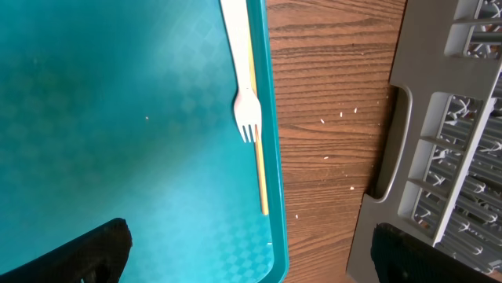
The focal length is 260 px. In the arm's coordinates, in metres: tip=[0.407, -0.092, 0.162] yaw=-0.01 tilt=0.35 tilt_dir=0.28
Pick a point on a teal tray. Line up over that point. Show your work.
Teal tray: pixel (122, 146)
Where the gripper would land: (193, 120)
Error right in the picture: about -0.064 m
Error up in the picture: about -0.019 m
Picture right, in the arm's axes = (cos(yaw), sin(yaw)) = (cos(-0.01), sin(-0.01)) = (1.000, -0.010)
Picture up, in the arm's axes = (-sin(yaw), cos(yaw)) = (0.010, 1.000)
Move = error right * picture right + error up * picture up = -0.064 * (1.000, -0.010) + (-0.019) * (0.010, 1.000) = (-0.064, -0.018) m
Goal = tip + move = (0.407, -0.092) + (-0.064, -0.018) = (0.343, -0.110) m
Length of the move = sqrt((-0.064)^2 + (-0.018)^2) = 0.066 m
Lined up already (within 0.02 m)? 0.066 >= 0.02, so no
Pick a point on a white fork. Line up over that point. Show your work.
White fork: pixel (246, 105)
Where the gripper would land: (193, 120)
Error right in the picture: about 0.049 m
Error up in the picture: about 0.013 m
Picture right, in the arm's axes = (cos(yaw), sin(yaw)) = (cos(-0.01), sin(-0.01)) = (1.000, -0.010)
Picture up, in the arm's axes = (-sin(yaw), cos(yaw)) = (0.010, 1.000)
Move = error right * picture right + error up * picture up = 0.049 * (1.000, -0.010) + 0.013 * (0.010, 1.000) = (0.049, 0.013) m
Goal = tip + move = (0.407, -0.092) + (0.049, 0.013) = (0.456, -0.079) m
Length of the move = sqrt(0.049^2 + 0.013^2) = 0.051 m
Lined up already (within 0.02 m)? 0.051 >= 0.02, so no
